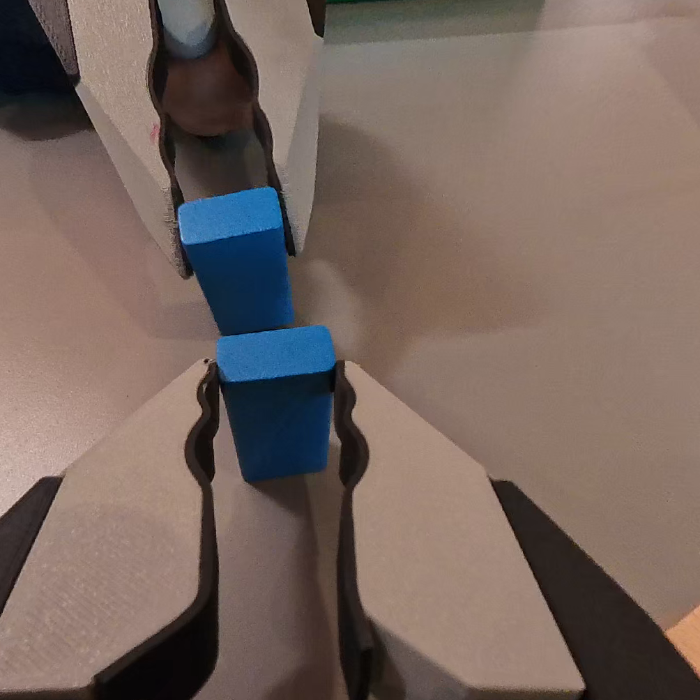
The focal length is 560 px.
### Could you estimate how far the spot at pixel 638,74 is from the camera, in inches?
13.7 inches

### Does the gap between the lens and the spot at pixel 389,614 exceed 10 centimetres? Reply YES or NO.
NO

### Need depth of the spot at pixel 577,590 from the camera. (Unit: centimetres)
7.6 centimetres

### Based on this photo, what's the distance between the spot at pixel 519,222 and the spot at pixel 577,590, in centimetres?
21.7 centimetres

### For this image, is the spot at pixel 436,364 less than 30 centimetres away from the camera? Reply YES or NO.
YES

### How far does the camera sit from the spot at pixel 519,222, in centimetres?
27.1 centimetres

